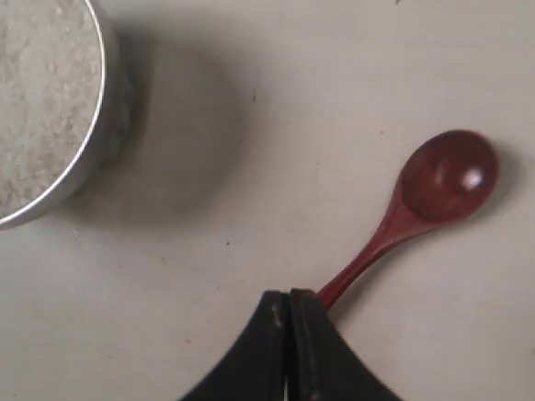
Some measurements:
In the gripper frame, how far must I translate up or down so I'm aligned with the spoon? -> Up 1.0 centimetres.
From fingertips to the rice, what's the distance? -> About 17.7 centimetres.
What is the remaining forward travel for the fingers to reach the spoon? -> About 10.1 centimetres.
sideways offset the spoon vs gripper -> Right 7.5 centimetres.
